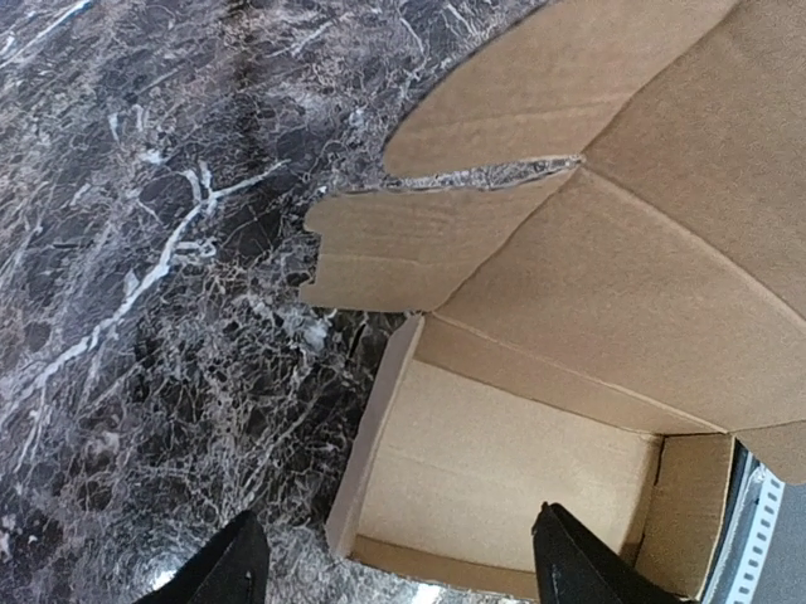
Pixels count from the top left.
Robot: what's my move to the box at (608, 332) in my own frame, on all axes in centimeters?
right 6.5 cm, up 2.9 cm, forward 4.7 cm
